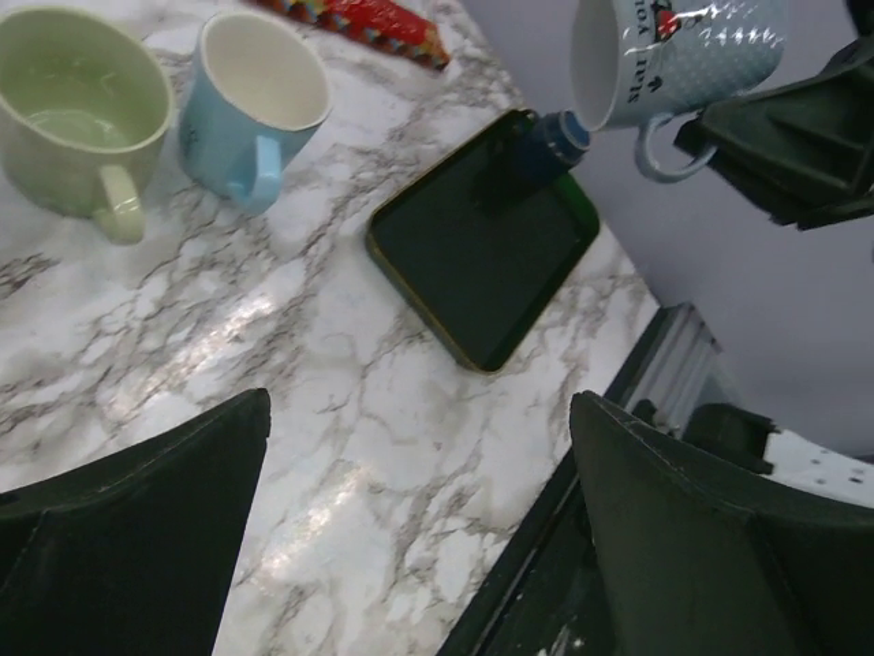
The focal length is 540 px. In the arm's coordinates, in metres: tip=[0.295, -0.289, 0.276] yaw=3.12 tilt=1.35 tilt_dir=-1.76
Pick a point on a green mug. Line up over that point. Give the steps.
Green mug: pixel (86, 96)
Where the gripper would land: (197, 496)
Error right in the image: about -0.117 m
Error up in the image: about 0.232 m
Image right, in the arm's axes = (cos(yaw), sin(yaw)) = (cos(3.12), sin(3.12)) = (-1.000, 0.022)
Image up, in the arm's axes = (-sin(yaw), cos(yaw)) = (-0.022, -1.000)
Move = error right * image right + error up * image up = -0.117 * (-1.000, 0.022) + 0.232 * (-0.022, -1.000) = (0.112, -0.235) m
Goal = tip + move = (0.295, -0.289) + (0.112, -0.235) = (0.407, -0.524) m
Length of the move = sqrt(0.112^2 + (-0.235)^2) = 0.260 m
Lined up before the move (within 0.02 m)? 0.260 >= 0.02, so no
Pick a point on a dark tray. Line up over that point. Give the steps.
Dark tray: pixel (478, 249)
Where the gripper would land: (197, 496)
Error right in the image: about 0.224 m
Error up in the image: about 0.258 m
Image right, in the arm's axes = (cos(yaw), sin(yaw)) = (cos(3.12), sin(3.12)) = (-1.000, 0.022)
Image up, in the arm's axes = (-sin(yaw), cos(yaw)) = (-0.022, -1.000)
Move = error right * image right + error up * image up = 0.224 * (-1.000, 0.022) + 0.258 * (-0.022, -1.000) = (-0.230, -0.253) m
Goal = tip + move = (0.295, -0.289) + (-0.230, -0.253) = (0.065, -0.542) m
Length of the move = sqrt((-0.230)^2 + (-0.253)^2) = 0.342 m
Lined up before the move (within 0.02 m)? 0.342 >= 0.02, so no
